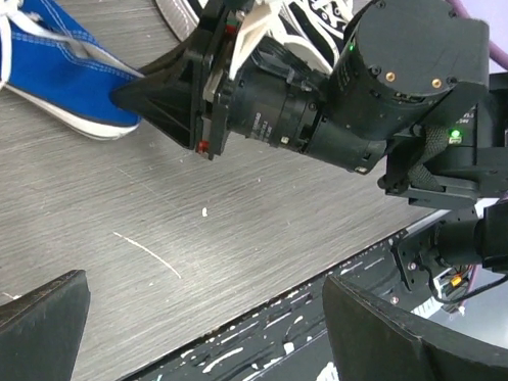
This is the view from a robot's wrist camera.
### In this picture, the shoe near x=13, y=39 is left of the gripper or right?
left

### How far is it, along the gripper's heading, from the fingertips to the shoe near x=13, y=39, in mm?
212

